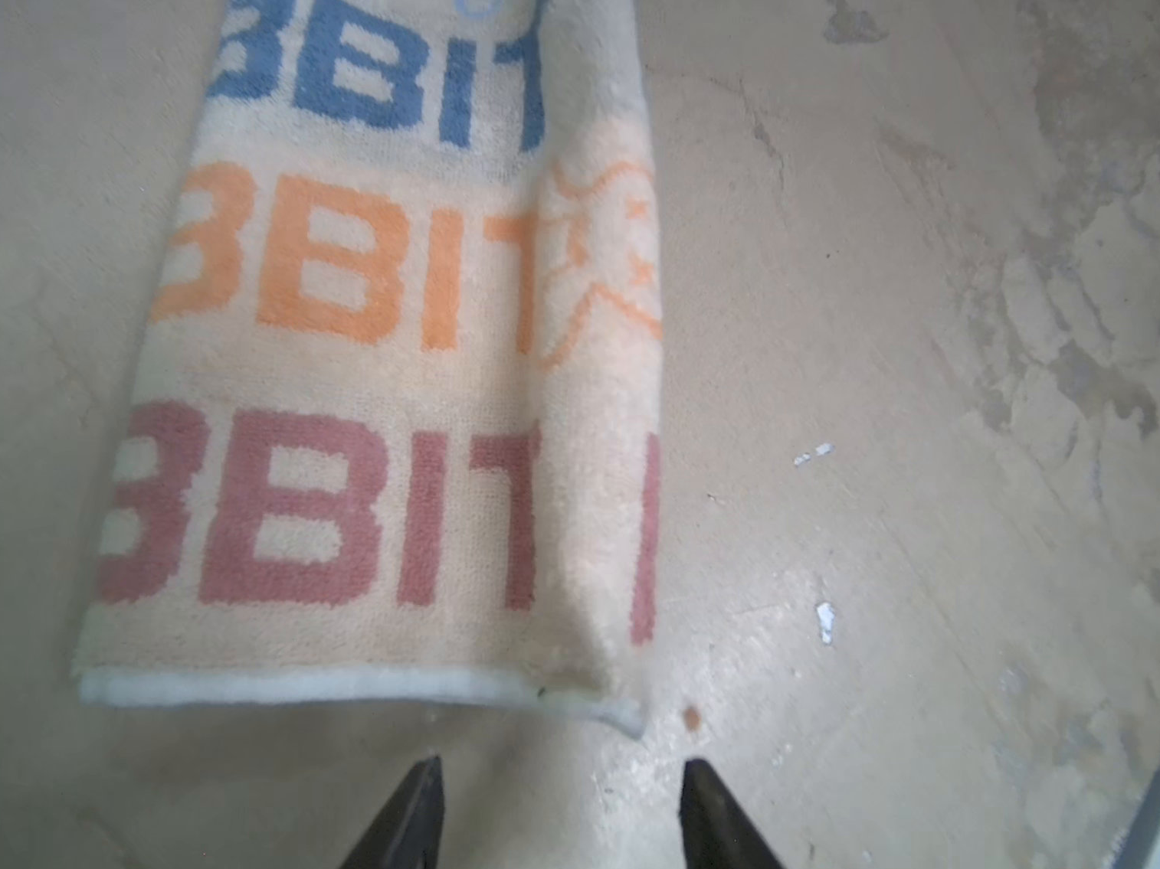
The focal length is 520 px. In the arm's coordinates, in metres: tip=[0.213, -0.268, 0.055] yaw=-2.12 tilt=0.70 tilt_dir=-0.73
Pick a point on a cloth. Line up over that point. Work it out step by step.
Cloth: at (380, 523)
Spot straight below the gripper: (532, 681)
Offset right in the picture ≈ -0.040 m
Offset up in the picture ≈ 0.039 m
Picture right, in the arm's axes = (cos(yaw), sin(yaw)) = (cos(-2.12), sin(-2.12)) = (-0.522, -0.853)
Picture up, in the arm's axes = (-sin(yaw), cos(yaw)) = (0.853, -0.522)
Move = offset right × picture right + offset up × picture up = -0.040 × (-0.522, -0.853) + 0.039 × (0.853, -0.522) = (0.054, 0.014) m
Target = tip + move = (0.213, -0.268) + (0.054, 0.014) = (0.267, -0.254) m
Length of the move = √(0.054² + 0.014²) = 0.056 m
Lined up before the move (within 0.02 m)? 0.056 ≥ 0.02, so no
